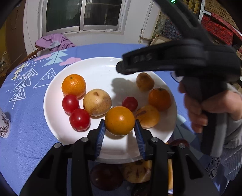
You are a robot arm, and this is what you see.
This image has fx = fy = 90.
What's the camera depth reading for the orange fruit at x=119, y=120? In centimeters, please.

It's roughly 10.0cm from the lens.

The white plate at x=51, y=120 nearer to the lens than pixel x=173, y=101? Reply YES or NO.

YES

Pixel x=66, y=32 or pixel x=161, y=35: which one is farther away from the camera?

Pixel x=161, y=35 sits farther back.

